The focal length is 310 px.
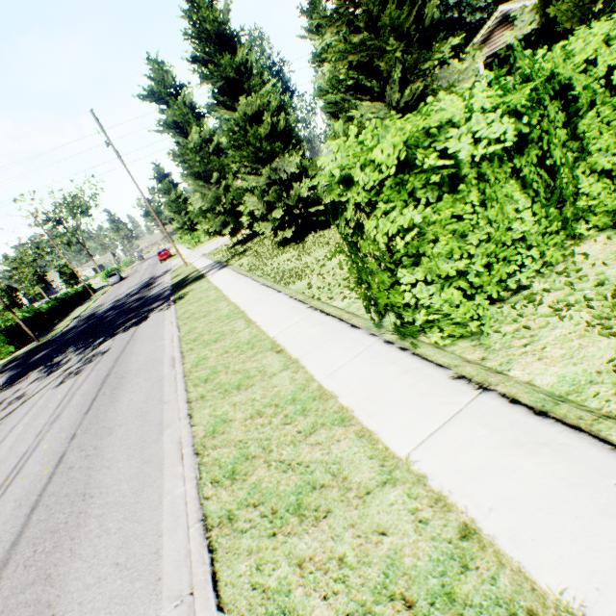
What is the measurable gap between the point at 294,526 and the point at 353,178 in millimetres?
3472

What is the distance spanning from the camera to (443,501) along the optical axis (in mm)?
2424

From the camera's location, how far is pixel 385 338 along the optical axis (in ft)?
15.4

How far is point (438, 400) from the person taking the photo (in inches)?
129

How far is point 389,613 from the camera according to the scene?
1.99 m

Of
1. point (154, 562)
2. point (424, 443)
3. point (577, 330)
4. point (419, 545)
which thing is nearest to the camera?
point (419, 545)

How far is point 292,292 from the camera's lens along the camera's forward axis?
8.43m

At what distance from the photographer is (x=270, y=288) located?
31.7 ft

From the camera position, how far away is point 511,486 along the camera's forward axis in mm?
2326

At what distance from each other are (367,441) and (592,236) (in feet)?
16.1

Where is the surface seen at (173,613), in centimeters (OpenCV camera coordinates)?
(-116, 264, 266)

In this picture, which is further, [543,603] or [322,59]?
[322,59]

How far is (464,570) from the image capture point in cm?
202

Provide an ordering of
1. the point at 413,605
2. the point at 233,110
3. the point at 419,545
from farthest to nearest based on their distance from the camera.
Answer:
the point at 233,110 > the point at 419,545 > the point at 413,605

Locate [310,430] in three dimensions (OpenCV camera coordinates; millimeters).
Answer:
(29, 1465, 3678)

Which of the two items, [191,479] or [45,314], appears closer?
[191,479]

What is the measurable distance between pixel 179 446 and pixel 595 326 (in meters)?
5.62

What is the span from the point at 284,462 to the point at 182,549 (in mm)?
1303

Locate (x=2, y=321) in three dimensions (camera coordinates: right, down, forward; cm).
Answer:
(-2360, 108, 2378)

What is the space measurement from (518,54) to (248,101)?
10.8m

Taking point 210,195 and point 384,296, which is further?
point 210,195

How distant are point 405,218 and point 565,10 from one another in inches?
450

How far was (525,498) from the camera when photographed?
223cm
